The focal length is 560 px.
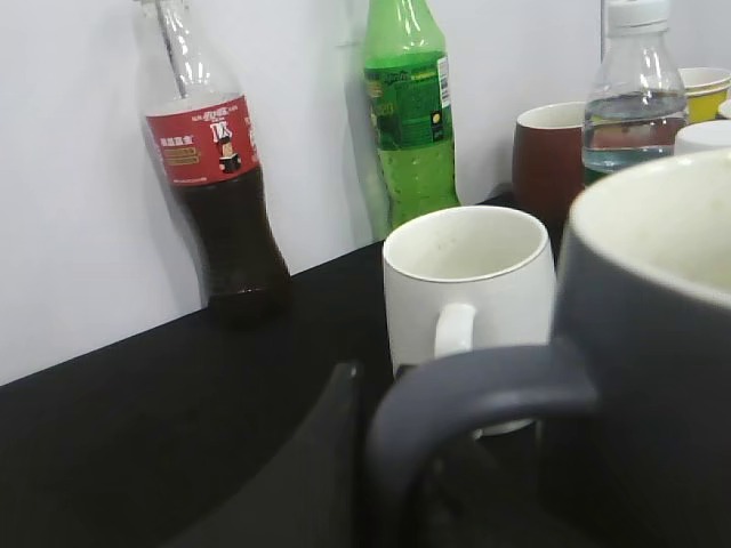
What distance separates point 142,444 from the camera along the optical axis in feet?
0.993

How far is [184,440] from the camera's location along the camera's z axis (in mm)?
300

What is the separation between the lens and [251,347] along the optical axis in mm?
369

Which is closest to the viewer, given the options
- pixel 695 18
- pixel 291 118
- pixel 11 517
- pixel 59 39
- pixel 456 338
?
pixel 456 338

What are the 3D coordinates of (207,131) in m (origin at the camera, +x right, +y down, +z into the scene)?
(-0.094, -0.073, 0.334)

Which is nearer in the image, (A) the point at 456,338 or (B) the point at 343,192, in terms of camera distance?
(A) the point at 456,338

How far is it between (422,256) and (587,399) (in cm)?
22.6

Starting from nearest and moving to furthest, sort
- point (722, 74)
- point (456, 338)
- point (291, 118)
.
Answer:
point (456, 338) < point (291, 118) < point (722, 74)

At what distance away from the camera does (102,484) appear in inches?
11.05

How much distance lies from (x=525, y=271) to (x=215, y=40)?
0.266 metres

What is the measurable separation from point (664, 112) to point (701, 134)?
0.081 metres

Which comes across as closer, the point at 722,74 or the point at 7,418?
the point at 7,418

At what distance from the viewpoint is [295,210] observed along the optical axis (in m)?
0.444

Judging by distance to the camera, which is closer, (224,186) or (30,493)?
(30,493)

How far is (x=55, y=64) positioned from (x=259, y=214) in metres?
0.150

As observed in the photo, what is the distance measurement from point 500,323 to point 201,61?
238mm

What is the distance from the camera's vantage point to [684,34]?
574 mm

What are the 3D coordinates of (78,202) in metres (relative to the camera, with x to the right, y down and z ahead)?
(-0.189, -0.035, 0.372)

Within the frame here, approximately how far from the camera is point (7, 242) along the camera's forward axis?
0.361 m

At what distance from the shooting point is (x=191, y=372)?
1.167 feet

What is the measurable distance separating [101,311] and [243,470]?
0.633 ft

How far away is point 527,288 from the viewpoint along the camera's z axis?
0.794 feet

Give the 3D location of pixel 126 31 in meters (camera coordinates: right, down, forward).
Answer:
(-0.150, -0.140, 0.355)
